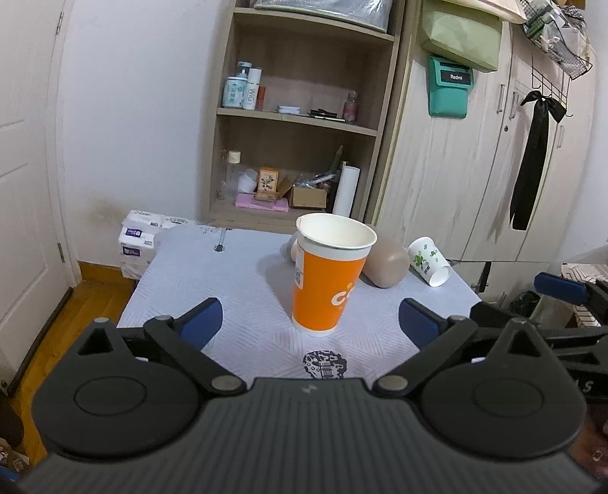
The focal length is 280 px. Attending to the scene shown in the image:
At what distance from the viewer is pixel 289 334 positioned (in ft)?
1.11

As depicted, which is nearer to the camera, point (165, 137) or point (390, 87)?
point (390, 87)

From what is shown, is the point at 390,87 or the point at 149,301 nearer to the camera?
the point at 149,301

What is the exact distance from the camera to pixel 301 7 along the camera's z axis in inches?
23.38

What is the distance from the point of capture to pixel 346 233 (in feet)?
1.11

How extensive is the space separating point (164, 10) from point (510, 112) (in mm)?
1391

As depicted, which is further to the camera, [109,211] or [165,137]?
[109,211]

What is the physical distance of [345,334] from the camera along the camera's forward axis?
353 millimetres

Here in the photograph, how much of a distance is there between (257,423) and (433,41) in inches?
31.72

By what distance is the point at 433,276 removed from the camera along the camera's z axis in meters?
0.48

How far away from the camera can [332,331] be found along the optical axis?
13.85 inches

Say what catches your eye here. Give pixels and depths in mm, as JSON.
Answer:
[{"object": "black ribbon", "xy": [532, 159], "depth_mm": 691}, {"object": "cloth-covered table", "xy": [182, 273], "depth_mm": 405}, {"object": "orange paper cup", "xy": [326, 281], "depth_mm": 301}]

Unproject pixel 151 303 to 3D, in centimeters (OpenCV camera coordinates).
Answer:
(-20.7, 9.2, 32.8)

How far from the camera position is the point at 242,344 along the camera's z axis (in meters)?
0.31

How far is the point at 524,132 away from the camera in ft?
2.49

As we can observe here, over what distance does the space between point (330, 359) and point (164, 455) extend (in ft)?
0.98

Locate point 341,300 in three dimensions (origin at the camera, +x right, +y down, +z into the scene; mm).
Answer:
(40, 77, 322)

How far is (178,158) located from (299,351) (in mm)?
1037
